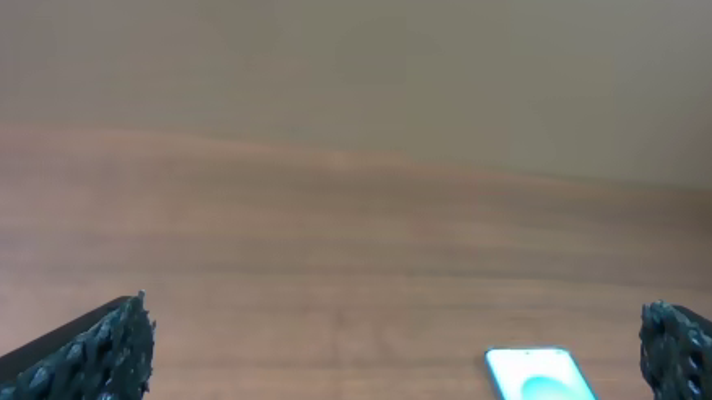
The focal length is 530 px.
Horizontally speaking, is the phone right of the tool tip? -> yep
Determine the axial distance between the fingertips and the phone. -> 17.0 centimetres
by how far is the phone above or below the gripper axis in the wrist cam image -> down by 24.0 centimetres
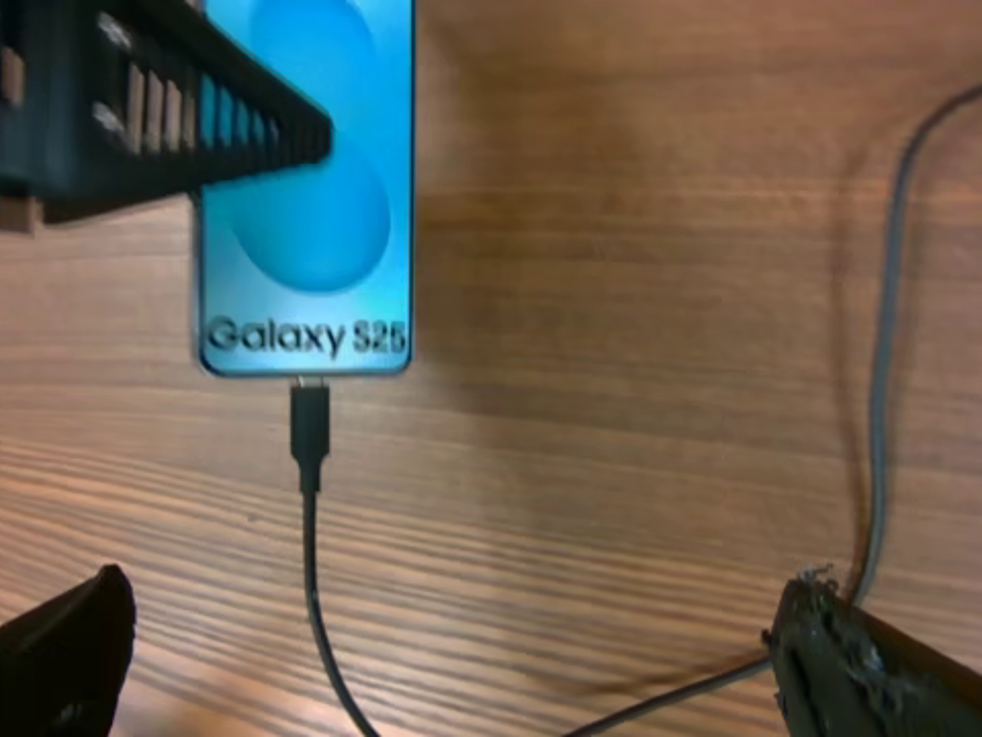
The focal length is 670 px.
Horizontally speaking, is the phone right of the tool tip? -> nope
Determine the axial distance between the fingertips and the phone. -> 12.6 centimetres
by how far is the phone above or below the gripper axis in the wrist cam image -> up by 2.6 centimetres
